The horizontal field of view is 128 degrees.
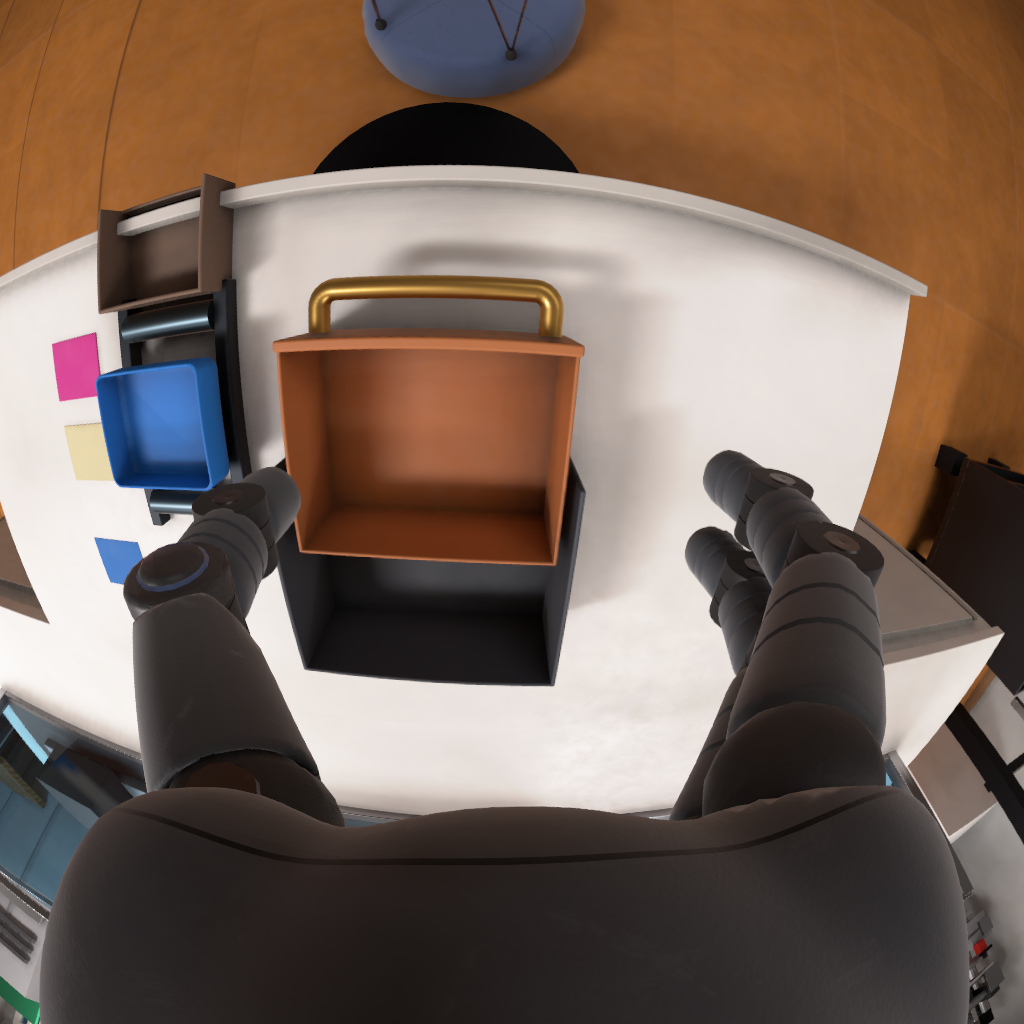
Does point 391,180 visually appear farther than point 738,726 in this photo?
Yes

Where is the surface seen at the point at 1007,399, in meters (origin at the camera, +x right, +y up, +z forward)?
(2.309, 0.524, 1.178)

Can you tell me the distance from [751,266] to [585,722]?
1.824 ft

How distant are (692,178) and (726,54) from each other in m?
0.485

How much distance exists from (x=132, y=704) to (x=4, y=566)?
1.722 feet

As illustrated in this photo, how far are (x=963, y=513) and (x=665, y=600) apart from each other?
1.701 meters

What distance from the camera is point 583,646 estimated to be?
19.43 inches

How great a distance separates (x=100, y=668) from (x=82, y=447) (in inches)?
17.06

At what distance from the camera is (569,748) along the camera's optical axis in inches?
22.97

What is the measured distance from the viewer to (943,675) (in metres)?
0.614

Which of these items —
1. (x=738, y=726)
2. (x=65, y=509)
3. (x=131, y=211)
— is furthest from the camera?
(x=65, y=509)

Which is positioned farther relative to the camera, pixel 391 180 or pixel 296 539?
pixel 296 539

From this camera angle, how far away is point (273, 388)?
1.171 ft

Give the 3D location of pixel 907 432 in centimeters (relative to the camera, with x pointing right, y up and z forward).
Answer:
(149.9, 30.1, 126.2)

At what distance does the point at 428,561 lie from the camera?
434mm

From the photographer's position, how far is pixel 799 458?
399 mm

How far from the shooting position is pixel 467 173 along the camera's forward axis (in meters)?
0.268

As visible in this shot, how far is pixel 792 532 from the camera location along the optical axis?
95 mm

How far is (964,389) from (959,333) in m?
0.244

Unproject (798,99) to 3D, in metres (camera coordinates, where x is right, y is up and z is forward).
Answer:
(0.865, 1.246, 0.779)

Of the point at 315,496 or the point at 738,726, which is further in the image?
the point at 315,496

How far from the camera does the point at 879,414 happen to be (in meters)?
0.377

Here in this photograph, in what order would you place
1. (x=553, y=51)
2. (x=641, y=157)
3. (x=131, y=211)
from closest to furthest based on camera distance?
(x=131, y=211)
(x=553, y=51)
(x=641, y=157)
